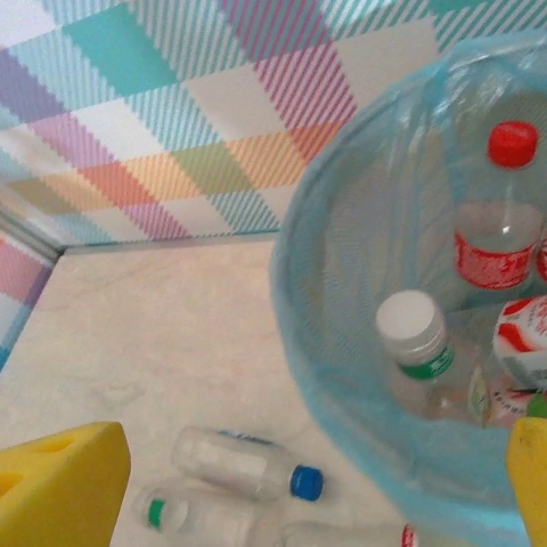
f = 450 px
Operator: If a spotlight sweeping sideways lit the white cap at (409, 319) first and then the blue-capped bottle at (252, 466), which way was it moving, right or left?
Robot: left
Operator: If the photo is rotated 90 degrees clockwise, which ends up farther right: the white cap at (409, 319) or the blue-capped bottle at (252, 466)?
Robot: the white cap
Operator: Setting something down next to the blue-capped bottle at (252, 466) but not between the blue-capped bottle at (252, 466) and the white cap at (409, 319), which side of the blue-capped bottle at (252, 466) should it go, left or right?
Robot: left
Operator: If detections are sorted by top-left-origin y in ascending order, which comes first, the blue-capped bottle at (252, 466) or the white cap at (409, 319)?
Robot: the white cap
